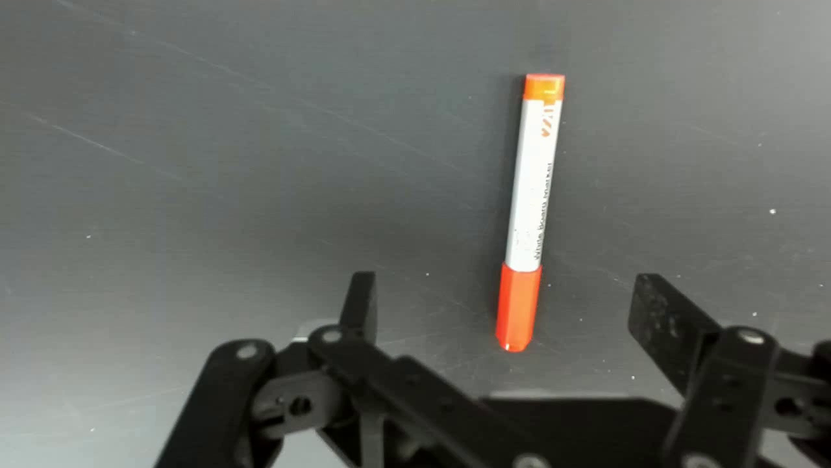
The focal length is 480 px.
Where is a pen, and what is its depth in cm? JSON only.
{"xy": [529, 210], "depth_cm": 21.9}
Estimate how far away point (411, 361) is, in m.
0.096
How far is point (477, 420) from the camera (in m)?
0.079
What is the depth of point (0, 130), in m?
0.239
